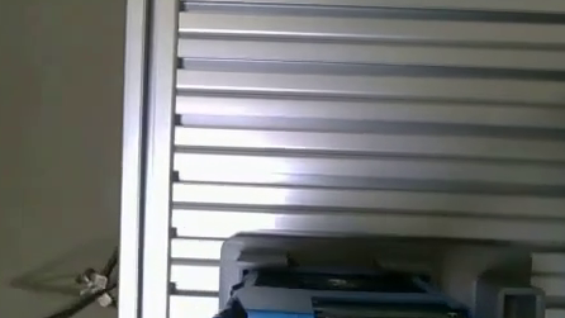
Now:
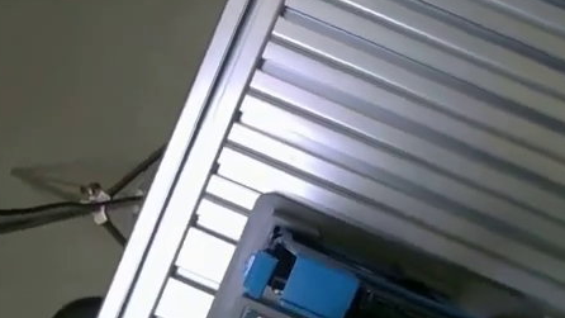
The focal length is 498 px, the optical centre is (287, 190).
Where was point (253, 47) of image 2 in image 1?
[165, 106]
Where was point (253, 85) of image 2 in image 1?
[178, 142]
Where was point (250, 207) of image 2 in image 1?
[218, 256]
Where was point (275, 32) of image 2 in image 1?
[179, 85]
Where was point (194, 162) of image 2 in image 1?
[151, 234]
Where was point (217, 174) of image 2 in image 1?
[176, 237]
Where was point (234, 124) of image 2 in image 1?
[175, 185]
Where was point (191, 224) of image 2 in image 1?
[171, 293]
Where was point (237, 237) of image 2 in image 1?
[217, 289]
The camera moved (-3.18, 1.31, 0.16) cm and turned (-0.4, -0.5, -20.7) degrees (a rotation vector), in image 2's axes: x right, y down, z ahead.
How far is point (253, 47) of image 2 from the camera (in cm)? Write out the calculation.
Match in image 1: (165, 106)
Lens distortion: small
Without the rotation = (165, 106) rotated by (0.4, 0.5, 20.7) degrees = (207, 66)
Disparity in x = 207 − 253 = -46 px
Pixels from centre = 207 − 287 = -80 px
Depth = (focal length × move right − pixels from centre × move ahead) / disparity = (498 × (-3.18) − (-80) × 0.16) / (-46) = (-1583.64 − (-12.8)) / (-46) = -1570.84 / (-46) = 34.1 cm
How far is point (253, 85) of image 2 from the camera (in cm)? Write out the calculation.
Match in image 1: (178, 142)
Lens distortion: small
Without the rotation = (178, 142) rotated by (0.4, 0.5, 20.7) degrees = (207, 104)
Disparity in x = 207 − 253 = -46 px
Pixels from centre = 207 − 287 = -80 px
Depth = (focal length × move right − pixels from centre × move ahead) / disparity = (498 × (-3.18) − (-80) × 0.16) / (-46) = (-1583.64 − (-12.8)) / (-46) = -1570.84 / (-46) = 34.1 cm
